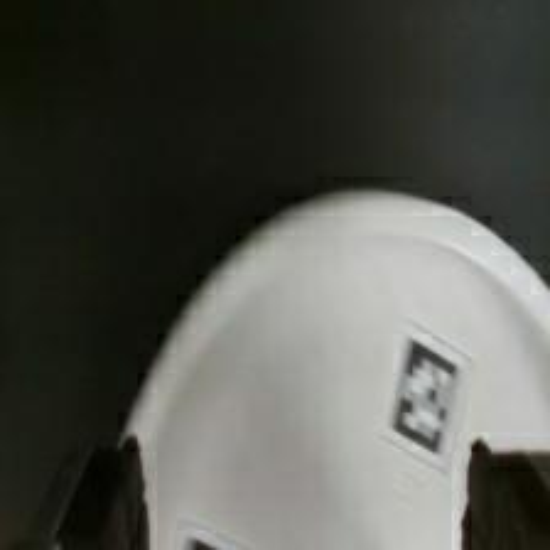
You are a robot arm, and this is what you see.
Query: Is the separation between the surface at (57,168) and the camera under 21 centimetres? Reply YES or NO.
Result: YES
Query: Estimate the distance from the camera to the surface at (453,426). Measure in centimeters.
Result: Roughly 14.6 centimetres
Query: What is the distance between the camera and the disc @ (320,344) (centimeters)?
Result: Roughly 13.8 centimetres
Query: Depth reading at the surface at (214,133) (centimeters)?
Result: Roughly 13.1 centimetres
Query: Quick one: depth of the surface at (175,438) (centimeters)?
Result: Roughly 13.5 centimetres
